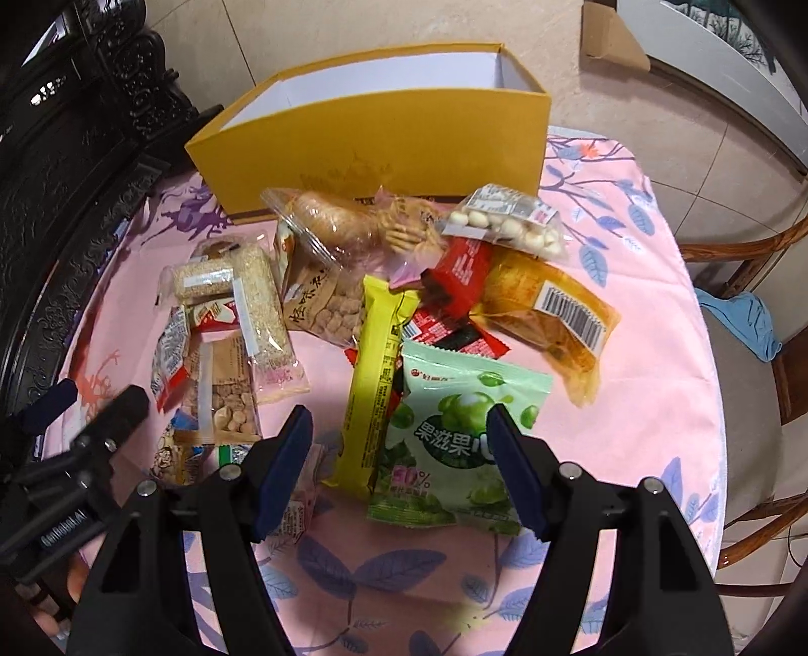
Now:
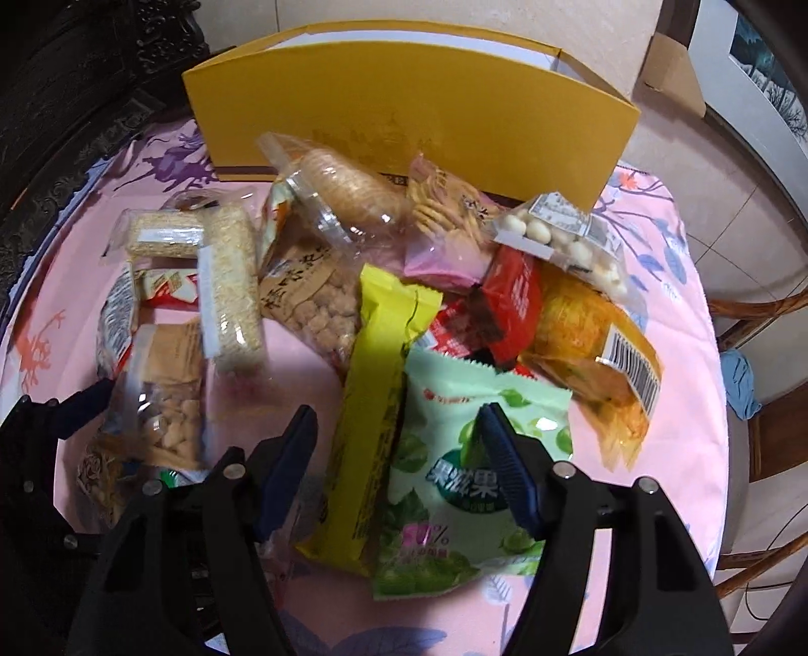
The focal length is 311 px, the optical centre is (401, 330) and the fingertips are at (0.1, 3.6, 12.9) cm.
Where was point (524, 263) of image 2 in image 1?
[469, 245]
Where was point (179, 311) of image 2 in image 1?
[222, 331]
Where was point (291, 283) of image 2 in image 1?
[308, 300]
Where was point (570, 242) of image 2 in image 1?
[503, 221]
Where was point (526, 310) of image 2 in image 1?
[469, 278]
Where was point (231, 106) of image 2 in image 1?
[231, 168]
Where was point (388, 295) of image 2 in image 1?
[381, 292]
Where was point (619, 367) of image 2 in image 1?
[552, 312]
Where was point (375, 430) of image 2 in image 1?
[375, 385]
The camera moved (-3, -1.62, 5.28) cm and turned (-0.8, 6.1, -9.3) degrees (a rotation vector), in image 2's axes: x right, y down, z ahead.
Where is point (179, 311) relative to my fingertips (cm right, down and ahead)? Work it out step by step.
Same point in image 1: (222, 331)
Lens distortion: significant, but it mostly cancels in the depth
Corrected for the turn = (222, 331) rotated by (0.8, -6.1, 9.3) degrees = (178, 293)
Shift in y = 293 - 311 = -18 px
Pixels from centre = 293 - 330 = -37 px
Depth = (focal length × move down - pixels from centre × move ahead) / shift = (311 × (-1.62) - (-37) × 5.28) / (-18) = (-503.82 - (-195.36)) / (-18) = -308.46 / (-18) = 17.1 cm
Right of the camera ≈ -15.0 cm
Down from the camera ≈ -1.3 cm
From the fingertips = (right, down, depth) - fingertips = (-15.0, -1.3, 17.1) - (0.1, 3.6, 12.9) = (-15.1, -4.9, 4.2) cm
Would the fingertips close on that exact spot? no
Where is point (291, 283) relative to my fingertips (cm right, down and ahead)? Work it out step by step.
Same point in image 1: (308, 300)
Lens distortion: too large to triangulate
Estimated depth ≈ 15.6 cm
Right of the camera ≈ -5.8 cm
Down from the camera ≈ -2.5 cm
From the fingertips = (right, down, depth) - fingertips = (-5.8, -2.5, 15.6) - (0.1, 3.6, 12.9) = (-5.9, -6.1, 2.7) cm
Would the fingertips close on that exact spot? no
